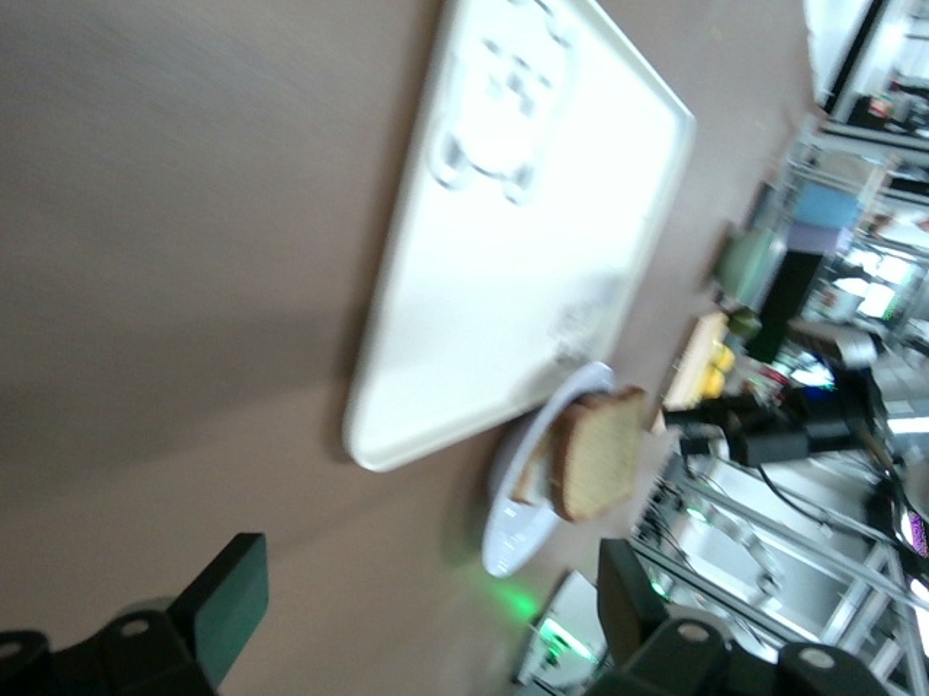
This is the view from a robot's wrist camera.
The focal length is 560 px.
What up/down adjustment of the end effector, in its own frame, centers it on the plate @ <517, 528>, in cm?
down 14.0cm
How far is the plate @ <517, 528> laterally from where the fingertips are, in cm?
right 5.7cm
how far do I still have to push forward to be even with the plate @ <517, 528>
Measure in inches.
~14.6in
